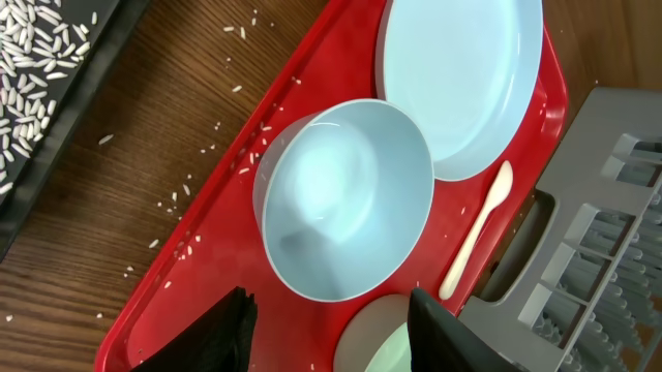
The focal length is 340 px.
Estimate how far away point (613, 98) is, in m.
0.396
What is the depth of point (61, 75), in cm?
14.2
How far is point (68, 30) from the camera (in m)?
0.139
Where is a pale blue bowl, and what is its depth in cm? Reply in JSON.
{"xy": [347, 196], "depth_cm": 24.3}
